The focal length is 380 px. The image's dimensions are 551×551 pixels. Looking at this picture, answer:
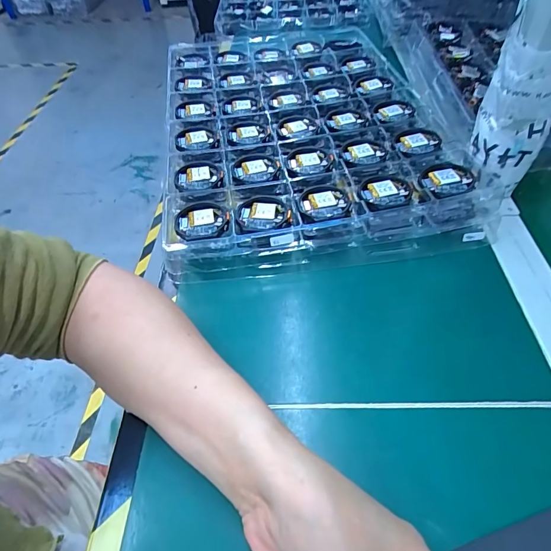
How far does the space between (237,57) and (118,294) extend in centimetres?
49.5

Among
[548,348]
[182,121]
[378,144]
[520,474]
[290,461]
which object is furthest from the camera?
[182,121]

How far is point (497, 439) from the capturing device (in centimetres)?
23.9

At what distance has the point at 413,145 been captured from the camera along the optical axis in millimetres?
398

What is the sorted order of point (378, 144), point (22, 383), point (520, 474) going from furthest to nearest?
point (22, 383) > point (378, 144) > point (520, 474)

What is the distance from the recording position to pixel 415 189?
0.35 meters

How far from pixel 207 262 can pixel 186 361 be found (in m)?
0.12

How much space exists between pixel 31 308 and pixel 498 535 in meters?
0.30

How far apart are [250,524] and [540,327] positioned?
0.841 ft

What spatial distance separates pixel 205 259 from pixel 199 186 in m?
0.09

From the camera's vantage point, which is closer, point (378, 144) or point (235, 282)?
point (235, 282)

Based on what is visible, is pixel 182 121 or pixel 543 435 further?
pixel 182 121

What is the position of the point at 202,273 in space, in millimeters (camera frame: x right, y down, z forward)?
(-63, -2, 328)

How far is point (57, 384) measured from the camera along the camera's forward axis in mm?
1106

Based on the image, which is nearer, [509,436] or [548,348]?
[509,436]

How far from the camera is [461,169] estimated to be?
36.1 centimetres

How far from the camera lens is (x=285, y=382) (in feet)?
0.89

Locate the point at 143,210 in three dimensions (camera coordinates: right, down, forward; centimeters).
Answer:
(-58.4, -28.9, 167.2)

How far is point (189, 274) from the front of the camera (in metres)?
0.33

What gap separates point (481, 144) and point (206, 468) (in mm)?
352

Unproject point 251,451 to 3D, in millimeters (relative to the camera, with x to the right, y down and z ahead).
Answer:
(-11, 83, 178)

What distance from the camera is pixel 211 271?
326 mm

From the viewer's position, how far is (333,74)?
0.53 m
